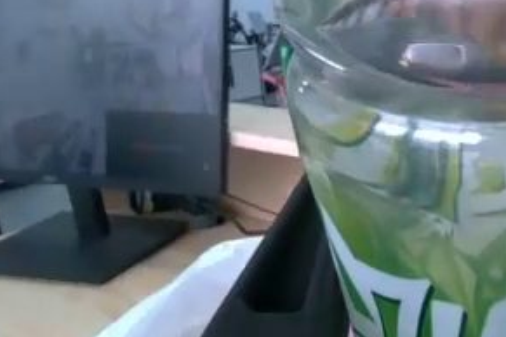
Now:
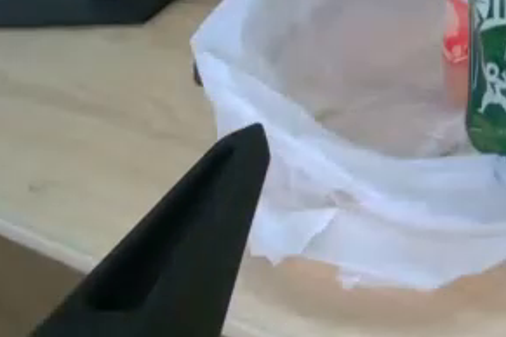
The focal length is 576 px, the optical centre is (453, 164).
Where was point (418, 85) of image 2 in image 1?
out of view
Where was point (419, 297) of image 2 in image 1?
out of view
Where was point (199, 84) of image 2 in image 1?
out of view
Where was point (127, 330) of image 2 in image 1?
on the gripper
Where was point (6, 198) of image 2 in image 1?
out of view
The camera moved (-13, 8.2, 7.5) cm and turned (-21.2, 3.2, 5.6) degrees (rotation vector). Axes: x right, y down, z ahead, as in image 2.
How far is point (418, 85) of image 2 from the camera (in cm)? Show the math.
Match in image 1: out of view, so can't triangulate
Depth ≈ 44.6 cm
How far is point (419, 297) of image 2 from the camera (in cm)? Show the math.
Match in image 1: out of view, so can't triangulate
Depth ≈ 29.5 cm
